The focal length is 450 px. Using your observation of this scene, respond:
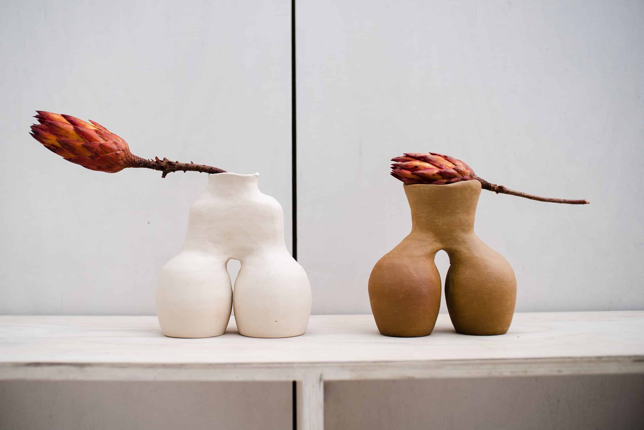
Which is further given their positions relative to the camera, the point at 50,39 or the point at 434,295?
the point at 50,39

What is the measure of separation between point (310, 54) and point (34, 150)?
21.8 inches

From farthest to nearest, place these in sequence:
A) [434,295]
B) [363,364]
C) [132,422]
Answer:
[132,422] > [434,295] > [363,364]

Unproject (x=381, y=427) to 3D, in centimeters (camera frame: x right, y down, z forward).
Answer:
(11, 39, 82)

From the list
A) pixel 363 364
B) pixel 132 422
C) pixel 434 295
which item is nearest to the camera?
pixel 363 364

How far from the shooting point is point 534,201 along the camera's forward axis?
34.5 inches

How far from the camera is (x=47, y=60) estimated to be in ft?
2.77

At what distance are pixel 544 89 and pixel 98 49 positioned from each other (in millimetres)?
876

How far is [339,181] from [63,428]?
2.22 feet

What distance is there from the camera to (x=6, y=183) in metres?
0.83

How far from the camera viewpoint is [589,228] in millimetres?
883

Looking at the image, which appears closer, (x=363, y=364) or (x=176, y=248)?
(x=363, y=364)

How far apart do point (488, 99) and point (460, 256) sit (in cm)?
42

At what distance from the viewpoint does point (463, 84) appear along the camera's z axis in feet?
2.88

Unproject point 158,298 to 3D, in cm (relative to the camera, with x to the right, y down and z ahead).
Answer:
(-22, 11, 59)

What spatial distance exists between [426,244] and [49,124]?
1.62 feet

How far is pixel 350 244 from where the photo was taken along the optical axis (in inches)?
33.1

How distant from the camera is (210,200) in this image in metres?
0.62

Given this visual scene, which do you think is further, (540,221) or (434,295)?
(540,221)

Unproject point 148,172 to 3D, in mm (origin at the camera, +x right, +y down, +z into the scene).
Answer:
(-330, -81, 845)

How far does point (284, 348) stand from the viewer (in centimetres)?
51

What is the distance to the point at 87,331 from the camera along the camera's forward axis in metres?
0.63

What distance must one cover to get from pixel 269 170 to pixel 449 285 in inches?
15.7
